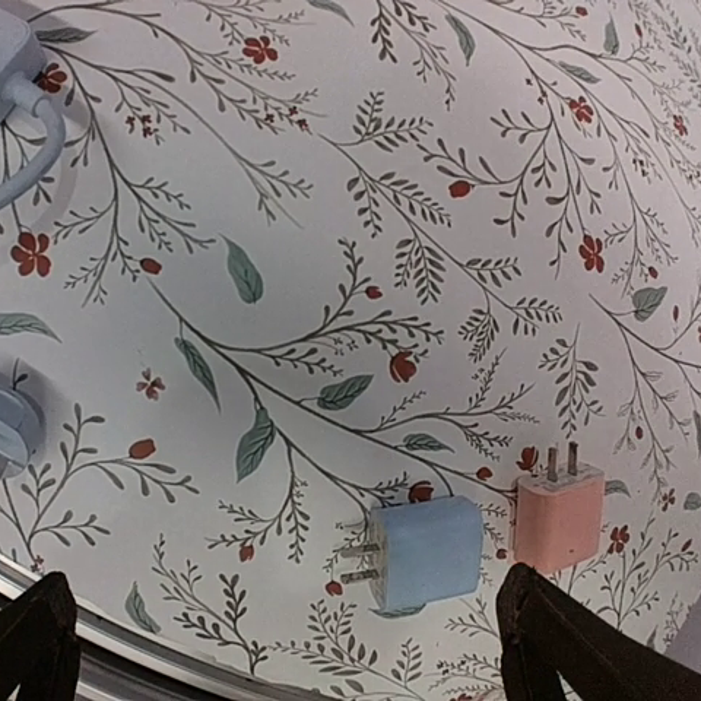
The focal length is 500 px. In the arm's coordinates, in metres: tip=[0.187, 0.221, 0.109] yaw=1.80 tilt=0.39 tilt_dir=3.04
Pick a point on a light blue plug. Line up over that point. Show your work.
Light blue plug: pixel (428, 552)
Where the gripper would land: (250, 466)
Offset right in the image ≈ 0.067 m
Offset up in the image ≈ -0.034 m
Image right, in the arm's axes = (cos(yaw), sin(yaw)) = (cos(1.80), sin(1.80)) = (-0.227, 0.974)
Image up, in the arm's axes = (-sin(yaw), cos(yaw)) = (-0.974, -0.227)
Move = offset right × image right + offset up × image up = 0.067 × (-0.227, 0.974) + (-0.034) × (-0.974, -0.227) = (0.018, 0.073) m
Goal = tip + move = (0.187, 0.221) + (0.018, 0.073) = (0.205, 0.294) m
Length of the move = √(0.018² + 0.073²) = 0.075 m
Lined up before moving (within 0.02 m)? 0.075 ≥ 0.02, so no
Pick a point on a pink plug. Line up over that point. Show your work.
Pink plug: pixel (557, 514)
Where the gripper would land: (250, 466)
Offset right in the image ≈ 0.130 m
Offset up in the image ≈ -0.028 m
Image right, in the arm's axes = (cos(yaw), sin(yaw)) = (cos(1.80), sin(1.80)) = (-0.227, 0.974)
Image up, in the arm's axes = (-sin(yaw), cos(yaw)) = (-0.974, -0.227)
Move = offset right × image right + offset up × image up = 0.130 × (-0.227, 0.974) + (-0.028) × (-0.974, -0.227) = (-0.002, 0.133) m
Goal = tip + move = (0.187, 0.221) + (-0.002, 0.133) = (0.185, 0.354) m
Length of the move = √((-0.002)² + 0.133²) = 0.133 m
Lined up before moving (within 0.02 m)? 0.133 ≥ 0.02, so no
